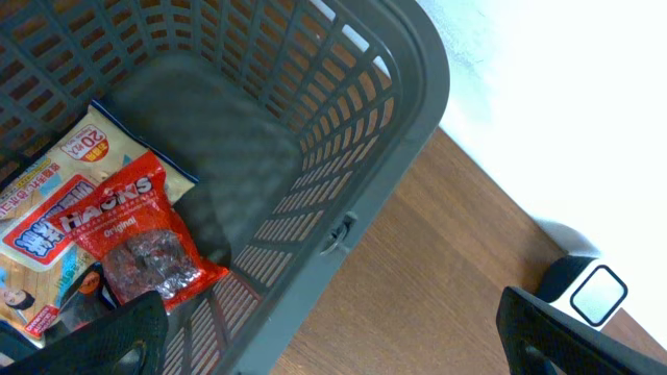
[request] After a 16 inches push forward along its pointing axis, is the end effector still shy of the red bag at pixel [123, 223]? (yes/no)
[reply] No.
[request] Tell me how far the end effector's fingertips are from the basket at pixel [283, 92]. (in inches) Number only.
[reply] 12.9
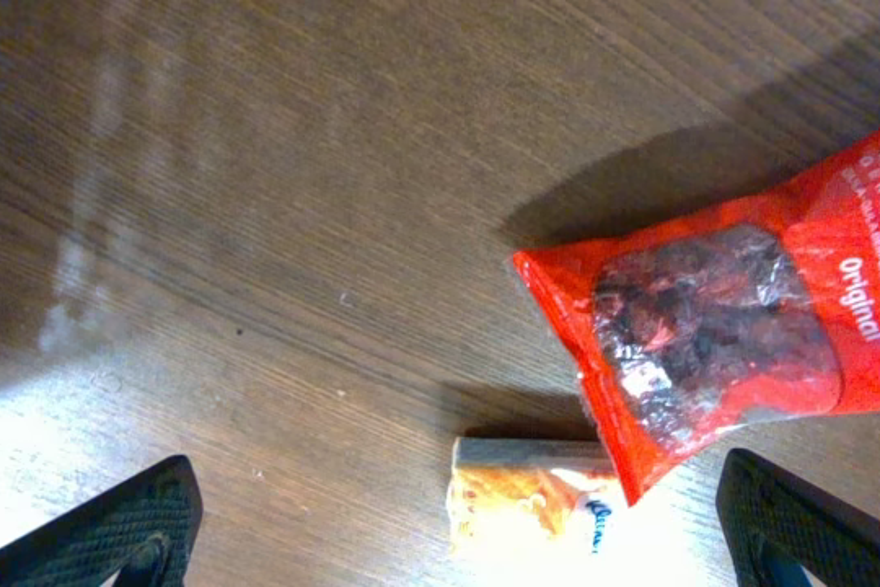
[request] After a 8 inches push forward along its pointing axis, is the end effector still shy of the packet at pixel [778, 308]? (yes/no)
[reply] No.
